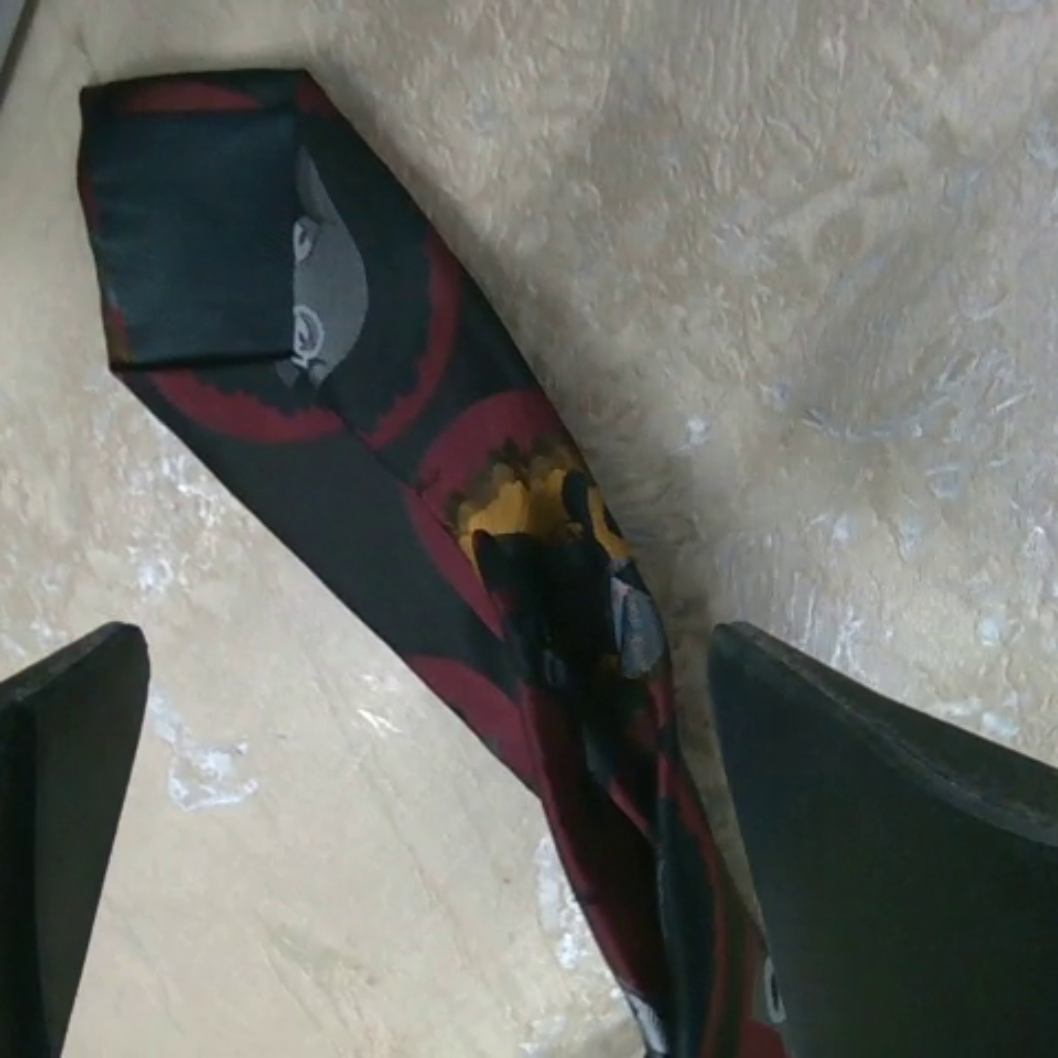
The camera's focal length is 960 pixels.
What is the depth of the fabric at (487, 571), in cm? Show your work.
True span ≈ 20.5 cm
Opposite edges: (107, 86), (731, 882)
Span in the image = sqrt((731 - 107)^2 + (882 - 86)^2) = 1011 px
Depth = focal length * true span / span in the image = 960 * 20.5 / 1011 = 19.5 cm
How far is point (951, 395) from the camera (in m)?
0.156
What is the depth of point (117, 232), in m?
0.193
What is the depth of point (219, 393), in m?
0.201
